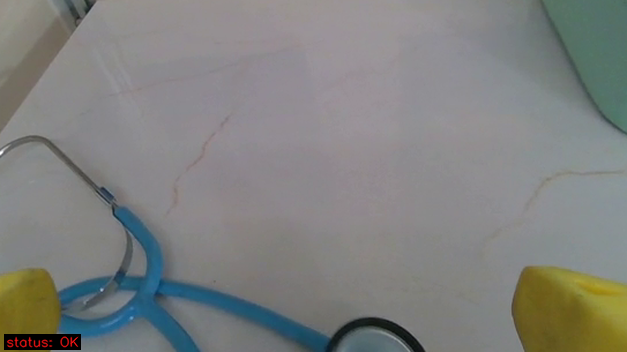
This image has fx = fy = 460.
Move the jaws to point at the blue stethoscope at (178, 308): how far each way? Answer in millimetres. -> Left 54 mm, then down 118 mm
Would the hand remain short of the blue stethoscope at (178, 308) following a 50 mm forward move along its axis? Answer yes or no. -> Yes
